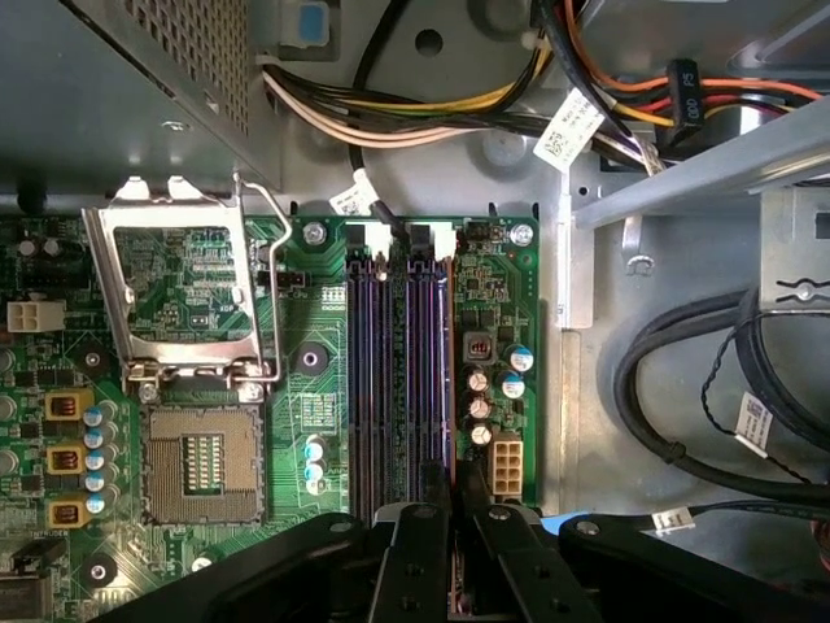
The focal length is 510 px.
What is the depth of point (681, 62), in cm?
15.8
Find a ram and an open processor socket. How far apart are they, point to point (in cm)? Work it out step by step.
Ram: pixel (444, 375), depth ≈ 17.1 cm
Open processor socket: pixel (202, 467), depth ≈ 17.7 cm
Gap across the image ≈ 9.0 cm
Depth gap = 17.7 - 17.1 = 0.6 cm
Total distance = √(gap across the image² + depth gap²) = √(9.0² + 0.6²) = 9.0 cm
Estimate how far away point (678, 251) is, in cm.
19.6
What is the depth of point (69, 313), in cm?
17.3
